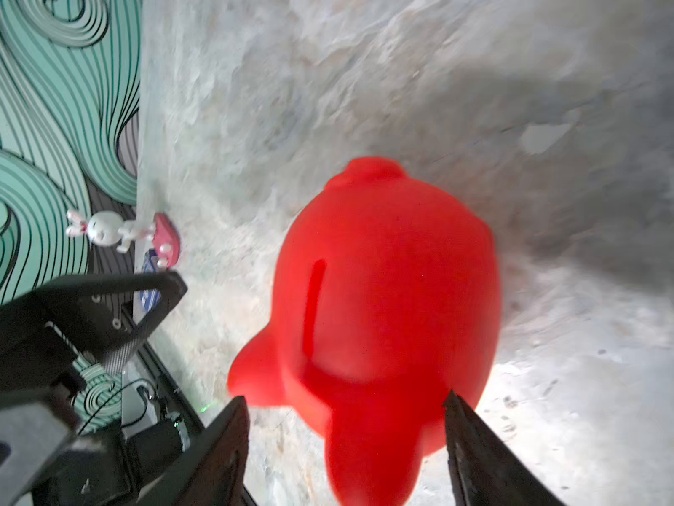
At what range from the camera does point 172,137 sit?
391 mm

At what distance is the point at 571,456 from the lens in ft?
0.461

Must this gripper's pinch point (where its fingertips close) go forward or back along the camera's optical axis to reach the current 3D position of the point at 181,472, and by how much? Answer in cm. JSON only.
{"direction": "back", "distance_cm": 3.0}

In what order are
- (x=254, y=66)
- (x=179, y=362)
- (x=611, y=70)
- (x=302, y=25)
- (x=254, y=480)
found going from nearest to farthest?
(x=611, y=70), (x=302, y=25), (x=254, y=66), (x=254, y=480), (x=179, y=362)

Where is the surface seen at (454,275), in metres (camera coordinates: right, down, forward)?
(0.046, 0.008, 0.111)

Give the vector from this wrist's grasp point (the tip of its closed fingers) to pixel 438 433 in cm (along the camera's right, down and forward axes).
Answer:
(3.4, 0.9, 0.4)

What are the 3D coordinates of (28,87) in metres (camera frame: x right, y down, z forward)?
(-0.447, -0.223, 0.413)

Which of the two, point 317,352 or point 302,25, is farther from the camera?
point 302,25

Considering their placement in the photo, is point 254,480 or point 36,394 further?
point 254,480

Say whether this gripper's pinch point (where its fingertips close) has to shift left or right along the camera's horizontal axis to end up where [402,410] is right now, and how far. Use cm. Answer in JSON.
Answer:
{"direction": "right", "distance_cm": 2.1}

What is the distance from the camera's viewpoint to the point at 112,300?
18.8 centimetres

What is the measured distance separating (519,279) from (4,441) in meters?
0.206

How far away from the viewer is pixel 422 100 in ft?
0.565

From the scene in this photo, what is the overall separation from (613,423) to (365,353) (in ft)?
0.417

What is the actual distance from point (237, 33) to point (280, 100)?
9.9 cm

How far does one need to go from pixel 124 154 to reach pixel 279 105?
43.1 cm

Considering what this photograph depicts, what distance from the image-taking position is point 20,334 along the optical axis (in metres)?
0.158

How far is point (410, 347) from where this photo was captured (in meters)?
0.102

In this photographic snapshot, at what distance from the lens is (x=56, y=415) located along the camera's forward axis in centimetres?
8.7

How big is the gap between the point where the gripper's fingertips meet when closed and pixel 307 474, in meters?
0.217

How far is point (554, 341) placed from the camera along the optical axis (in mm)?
141

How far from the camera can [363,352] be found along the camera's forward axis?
0.333ft

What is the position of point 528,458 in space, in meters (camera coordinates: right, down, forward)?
(0.103, 0.102, 0.152)

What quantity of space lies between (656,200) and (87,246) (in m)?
0.726

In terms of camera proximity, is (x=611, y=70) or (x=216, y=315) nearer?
(x=611, y=70)

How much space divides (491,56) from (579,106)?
4.9 centimetres

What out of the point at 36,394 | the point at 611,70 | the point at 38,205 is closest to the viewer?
the point at 36,394
